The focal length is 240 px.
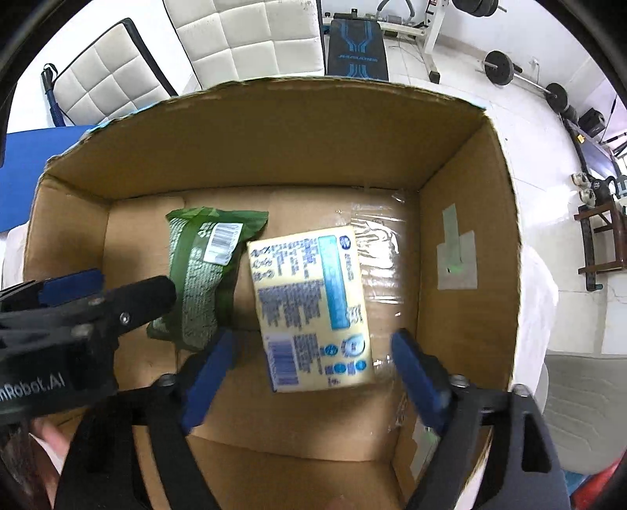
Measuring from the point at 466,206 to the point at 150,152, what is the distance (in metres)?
0.19

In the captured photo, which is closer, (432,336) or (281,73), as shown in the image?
(432,336)

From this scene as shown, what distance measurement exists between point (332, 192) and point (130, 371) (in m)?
0.26

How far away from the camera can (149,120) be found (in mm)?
86

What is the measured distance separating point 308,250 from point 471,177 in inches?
3.66

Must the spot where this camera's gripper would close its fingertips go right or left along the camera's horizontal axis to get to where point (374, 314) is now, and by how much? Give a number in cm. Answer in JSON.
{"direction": "right", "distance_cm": 4.4}

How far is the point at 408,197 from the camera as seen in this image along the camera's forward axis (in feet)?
0.54

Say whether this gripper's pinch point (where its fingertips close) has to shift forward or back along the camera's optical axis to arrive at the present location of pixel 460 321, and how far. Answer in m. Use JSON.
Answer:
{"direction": "back", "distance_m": 0.023}

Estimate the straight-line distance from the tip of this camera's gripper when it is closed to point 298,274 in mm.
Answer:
34

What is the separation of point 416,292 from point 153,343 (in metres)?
0.23

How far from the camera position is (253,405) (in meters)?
0.17

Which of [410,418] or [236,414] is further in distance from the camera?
[236,414]

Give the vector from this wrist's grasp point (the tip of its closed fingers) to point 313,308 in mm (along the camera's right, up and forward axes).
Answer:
(0, 15, -6)

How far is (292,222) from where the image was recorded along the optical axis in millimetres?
176

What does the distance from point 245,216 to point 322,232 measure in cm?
6.2

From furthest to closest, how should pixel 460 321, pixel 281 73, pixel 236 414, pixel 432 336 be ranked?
pixel 281 73
pixel 236 414
pixel 432 336
pixel 460 321

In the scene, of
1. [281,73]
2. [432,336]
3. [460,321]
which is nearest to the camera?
[460,321]

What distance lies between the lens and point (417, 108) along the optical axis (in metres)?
0.08

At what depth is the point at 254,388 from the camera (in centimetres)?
17.1

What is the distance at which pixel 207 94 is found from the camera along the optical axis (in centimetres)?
7.8

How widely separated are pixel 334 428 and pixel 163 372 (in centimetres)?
16.1

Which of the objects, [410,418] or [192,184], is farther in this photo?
[192,184]

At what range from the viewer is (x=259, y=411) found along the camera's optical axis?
0.17 metres

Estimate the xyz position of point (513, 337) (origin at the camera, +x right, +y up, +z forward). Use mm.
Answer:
(78, -28, 66)

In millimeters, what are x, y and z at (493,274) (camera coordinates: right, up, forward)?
(78, -4, 83)

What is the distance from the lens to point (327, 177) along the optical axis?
0.523 feet

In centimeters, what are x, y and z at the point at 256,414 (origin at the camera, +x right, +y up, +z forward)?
(-4.6, -12.2, 16.9)
